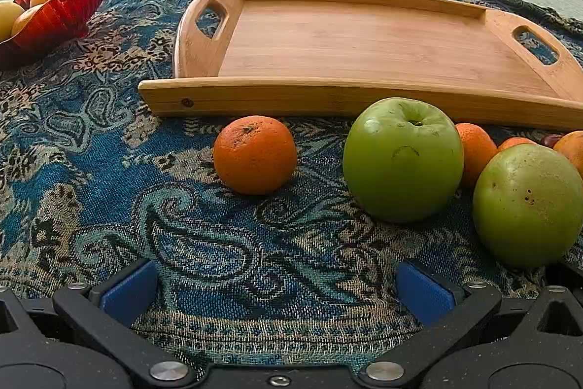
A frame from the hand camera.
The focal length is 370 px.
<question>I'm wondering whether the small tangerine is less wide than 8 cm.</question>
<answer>yes</answer>
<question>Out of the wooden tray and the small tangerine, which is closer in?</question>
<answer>small tangerine</answer>
